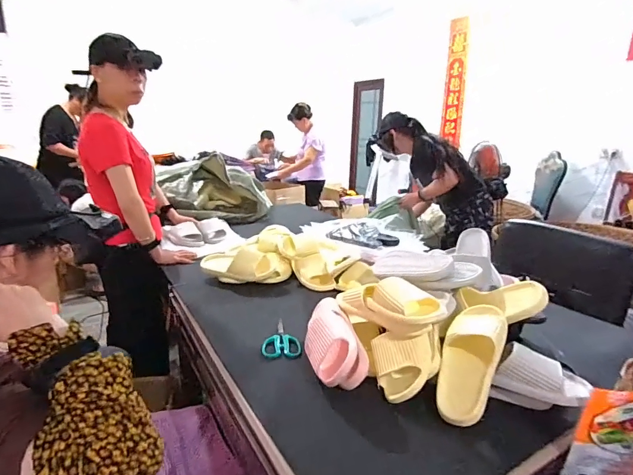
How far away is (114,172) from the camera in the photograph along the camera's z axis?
1.194 meters

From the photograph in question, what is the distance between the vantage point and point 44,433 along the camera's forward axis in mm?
447

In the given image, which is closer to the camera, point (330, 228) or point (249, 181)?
point (330, 228)

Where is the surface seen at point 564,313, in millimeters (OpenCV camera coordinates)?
(725, 222, 1125)

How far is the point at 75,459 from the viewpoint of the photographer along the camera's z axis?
0.433 metres

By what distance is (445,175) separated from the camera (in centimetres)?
199.6

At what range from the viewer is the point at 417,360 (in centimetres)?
69.7

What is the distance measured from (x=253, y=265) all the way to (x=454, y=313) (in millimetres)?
590

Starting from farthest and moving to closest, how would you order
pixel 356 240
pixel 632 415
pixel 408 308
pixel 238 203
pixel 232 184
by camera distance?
pixel 238 203 > pixel 232 184 > pixel 356 240 > pixel 408 308 > pixel 632 415

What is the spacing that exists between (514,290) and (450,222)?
4.803ft

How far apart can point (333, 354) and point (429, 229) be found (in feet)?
7.026

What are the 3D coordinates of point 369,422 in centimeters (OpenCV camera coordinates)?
(9.1, 31.9, 66.0)

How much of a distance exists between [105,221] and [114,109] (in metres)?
0.777

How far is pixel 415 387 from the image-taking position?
67.1 cm

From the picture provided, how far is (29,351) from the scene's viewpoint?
1.484 feet

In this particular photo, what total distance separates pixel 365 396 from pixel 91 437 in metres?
0.444

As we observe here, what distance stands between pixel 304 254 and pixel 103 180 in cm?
71.4

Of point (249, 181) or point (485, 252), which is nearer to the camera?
point (485, 252)

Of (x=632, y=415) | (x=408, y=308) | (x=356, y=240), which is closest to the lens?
(x=632, y=415)

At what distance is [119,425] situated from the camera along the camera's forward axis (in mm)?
458

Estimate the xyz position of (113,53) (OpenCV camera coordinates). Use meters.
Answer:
(-0.632, -0.572, 1.203)

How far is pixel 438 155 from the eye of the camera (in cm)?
199.4

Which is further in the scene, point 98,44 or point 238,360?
point 98,44
